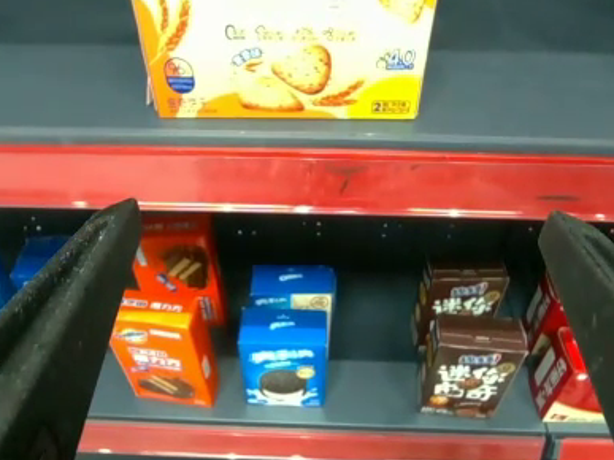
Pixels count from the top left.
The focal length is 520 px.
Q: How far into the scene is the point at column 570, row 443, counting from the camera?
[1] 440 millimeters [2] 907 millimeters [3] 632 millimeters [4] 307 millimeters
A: 3
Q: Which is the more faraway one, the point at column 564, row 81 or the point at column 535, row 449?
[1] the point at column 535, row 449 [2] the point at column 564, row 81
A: 1
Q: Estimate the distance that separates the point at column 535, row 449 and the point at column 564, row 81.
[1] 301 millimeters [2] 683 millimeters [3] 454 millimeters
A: 3
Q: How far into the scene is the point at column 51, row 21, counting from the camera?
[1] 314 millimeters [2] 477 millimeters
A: 2
